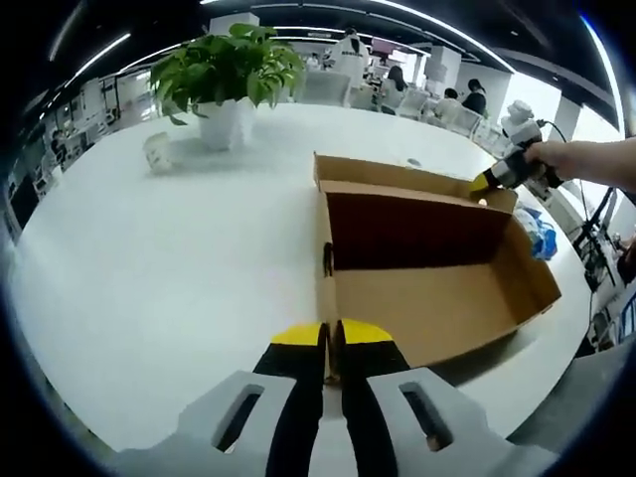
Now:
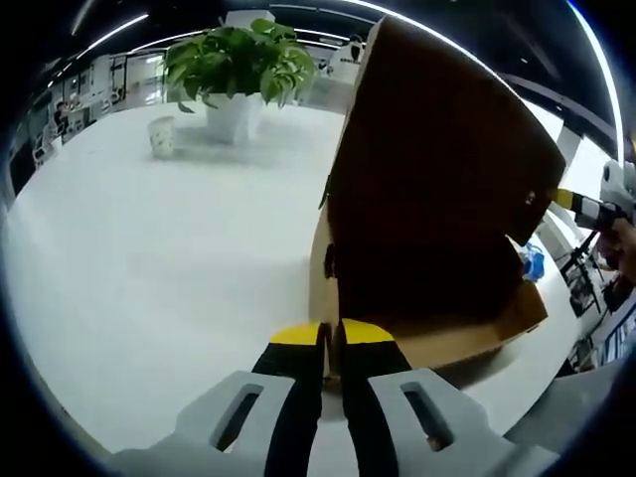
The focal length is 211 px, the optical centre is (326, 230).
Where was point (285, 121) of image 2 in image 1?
[281, 121]
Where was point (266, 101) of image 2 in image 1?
[256, 104]
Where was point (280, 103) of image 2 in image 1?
[272, 104]
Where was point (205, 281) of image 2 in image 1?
[211, 292]
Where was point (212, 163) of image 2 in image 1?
[210, 172]
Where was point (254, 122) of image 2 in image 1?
[248, 126]
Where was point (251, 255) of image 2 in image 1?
[255, 261]
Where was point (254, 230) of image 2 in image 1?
[257, 235]
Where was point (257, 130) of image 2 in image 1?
[252, 134]
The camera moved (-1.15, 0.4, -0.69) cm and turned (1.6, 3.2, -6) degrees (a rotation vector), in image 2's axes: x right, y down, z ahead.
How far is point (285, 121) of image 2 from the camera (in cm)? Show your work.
Match in image 1: (281, 121)
Lens distortion: too large to triangulate
Depth ≈ 63.7 cm
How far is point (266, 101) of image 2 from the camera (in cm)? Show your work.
Match in image 1: (256, 104)
Lens distortion: too large to triangulate
Depth ≈ 31.1 cm
